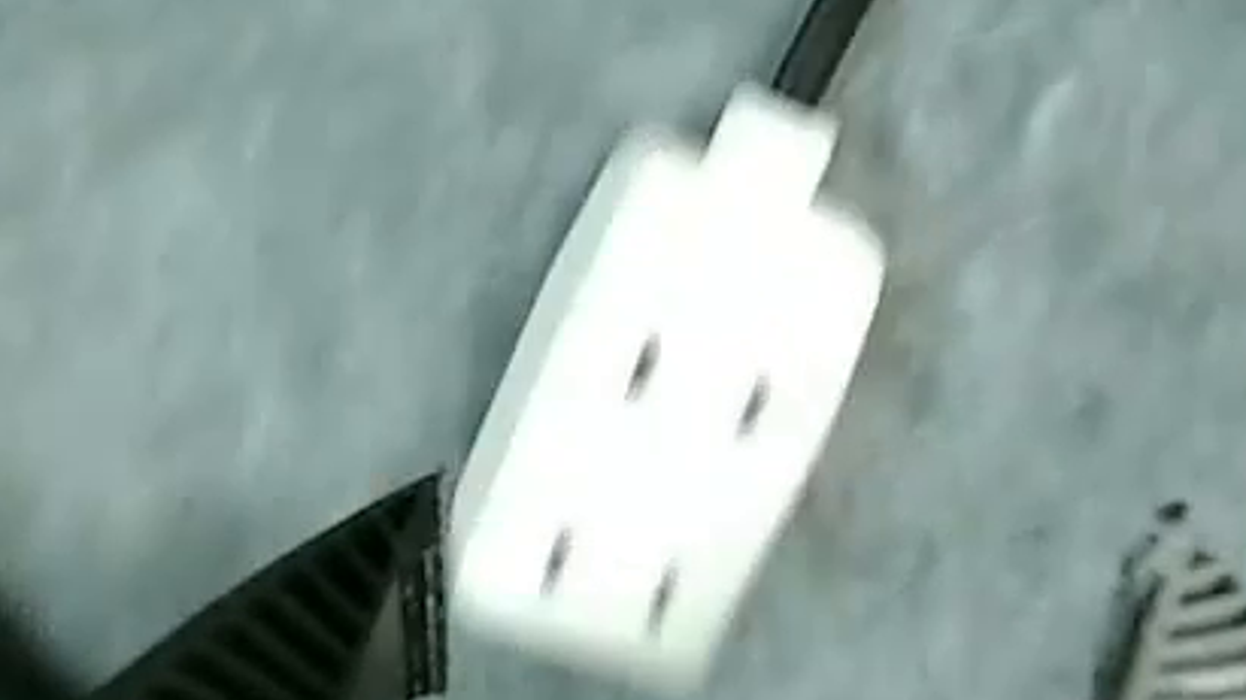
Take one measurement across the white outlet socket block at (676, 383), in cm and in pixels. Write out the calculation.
True span ≈ 3.5 cm
Edges: (527, 319), (823, 446)
Span in pixels = √((823 − 527)² + (446 − 319)²) = 322 px
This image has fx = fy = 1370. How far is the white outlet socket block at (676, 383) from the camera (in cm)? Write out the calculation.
Depth = focal length × true span ÷ span in pixels = 1370 × 3.5 ÷ 322 = 14.9 cm
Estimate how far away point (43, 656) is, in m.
0.17
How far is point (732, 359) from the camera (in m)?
0.15
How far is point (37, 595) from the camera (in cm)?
16.7
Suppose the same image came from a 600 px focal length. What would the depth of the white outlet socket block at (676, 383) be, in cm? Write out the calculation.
Depth = focal length × true span ÷ span in pixels = 600 × 3.5 ÷ 322 = 6.5 cm
